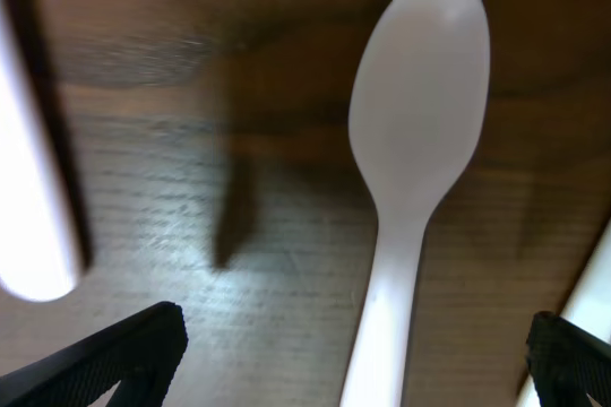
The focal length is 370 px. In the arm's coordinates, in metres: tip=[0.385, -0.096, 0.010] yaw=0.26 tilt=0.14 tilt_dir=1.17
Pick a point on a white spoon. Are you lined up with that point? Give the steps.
White spoon: pixel (422, 75)
Where the gripper would land: (347, 290)
Error right in the image: about 0.019 m
Error up in the image: about 0.064 m
Image right, in the arm's axes = (cos(yaw), sin(yaw)) = (cos(0.26), sin(0.26)) = (0.966, 0.257)
Image up, in the arm's axes = (-sin(yaw), cos(yaw)) = (-0.257, 0.966)
Move = error right * image right + error up * image up = 0.019 * (0.966, 0.257) + 0.064 * (-0.257, 0.966) = (0.002, 0.067) m
New position = tip + move = (0.385, -0.096) + (0.002, 0.067) = (0.387, -0.029) m
Length of the move = sqrt(0.002^2 + 0.067^2) = 0.067 m
Lined up (within 0.02 m)? 0.067 >= 0.02, so no
